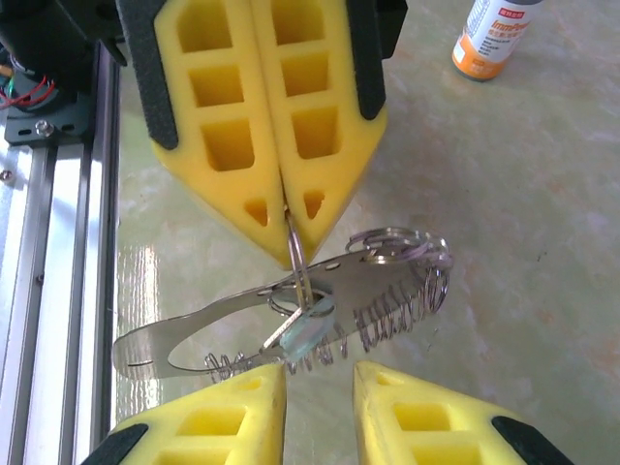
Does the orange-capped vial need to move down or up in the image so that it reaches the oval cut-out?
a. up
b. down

b

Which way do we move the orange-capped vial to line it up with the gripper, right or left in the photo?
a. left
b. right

a

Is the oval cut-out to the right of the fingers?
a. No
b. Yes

a

